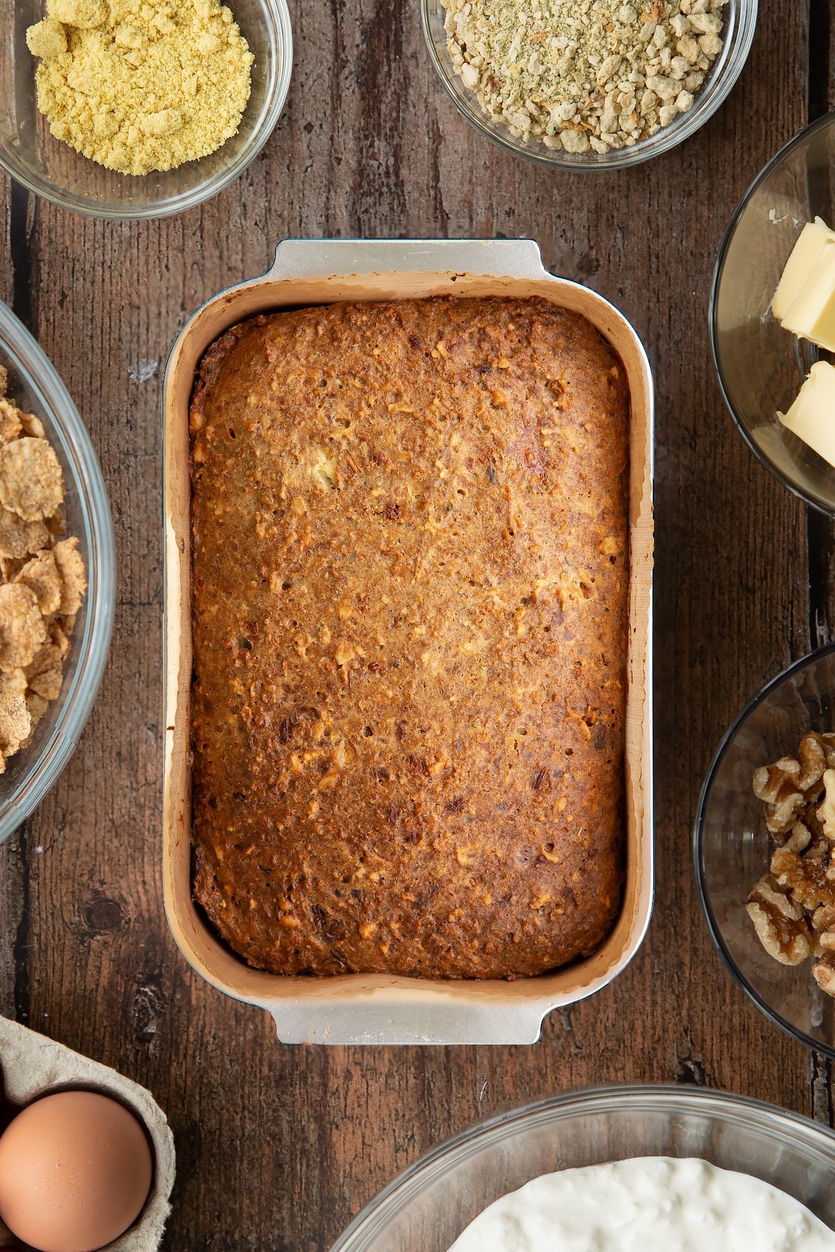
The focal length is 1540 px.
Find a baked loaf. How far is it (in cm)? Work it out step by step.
Location: (411, 638)
Endpoints: (411, 974), (416, 303)
Size in pixels = √((416 - 411)² + (974 - 303)²) = 671 px
Real size ≈ 20.5 cm
Distance from the camera = focal length · real size / size in pixels = 1540 · 20.5 / 671 = 47.0 cm
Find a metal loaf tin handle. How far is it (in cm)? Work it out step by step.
Location: (405, 257)
Endpoints: (274, 259), (540, 257)
Size in pixels = √((540 - 274)² + (259 - 257)²) = 266 px
Real size ≈ 8.1 cm
Distance from the camera = focal length · real size / size in pixels = 1540 · 8.1 / 266 = 46.9 cm
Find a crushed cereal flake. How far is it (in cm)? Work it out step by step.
Location: (70, 575)
Endpoints: (68, 540), (73, 613)
Size in pixels = √((73 - 68)² + (613 - 540)²) = 73 px
Real size ≈ 2.3 cm
Distance from the camera = focal length · real size / size in pixels = 1540 · 2.3 / 73 = 48.5 cm
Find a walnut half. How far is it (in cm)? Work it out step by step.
Location: (780, 923)
Endpoints: (759, 882), (800, 962)
Size in pixels = √((800 - 759)² + (962 - 882)²) = 90 px
Real size ≈ 2.8 cm
Distance from the camera = focal length · real size / size in pixels = 1540 · 2.8 / 90 = 47.9 cm
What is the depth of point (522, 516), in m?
0.47
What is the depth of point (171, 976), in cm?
52.8
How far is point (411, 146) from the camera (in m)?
0.52
